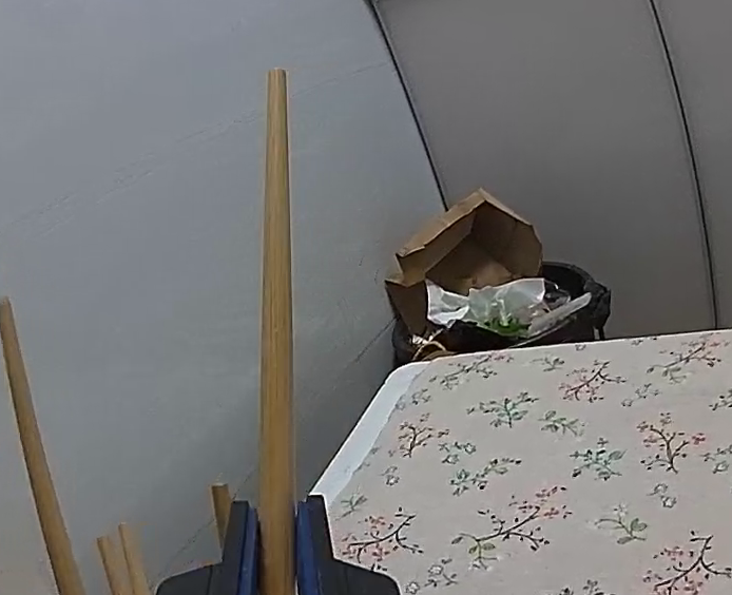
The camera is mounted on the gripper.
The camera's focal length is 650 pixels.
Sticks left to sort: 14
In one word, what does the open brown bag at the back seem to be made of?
Paper
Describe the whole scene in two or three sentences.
A gripper with dark jaws holds a wooden stick upright, with more sticks visible at the lower left. To the right is a table with a floral-patterned top, and behind it a black bin is filled with rubbish, including a brown bag. Plain grey panels form the background.
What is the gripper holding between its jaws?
A thin wooden stick
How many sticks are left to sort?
14 sticks
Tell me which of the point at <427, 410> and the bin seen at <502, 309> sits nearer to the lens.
point at <427, 410>
